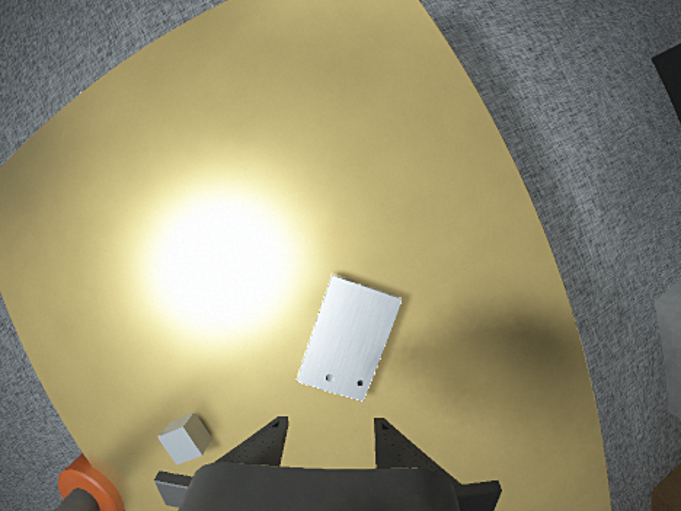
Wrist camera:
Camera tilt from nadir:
3 deg
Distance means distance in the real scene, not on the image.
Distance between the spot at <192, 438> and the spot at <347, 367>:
0.155m
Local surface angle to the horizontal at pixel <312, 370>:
0 deg
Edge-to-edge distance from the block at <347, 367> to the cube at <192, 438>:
0.111m
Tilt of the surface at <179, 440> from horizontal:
1 deg
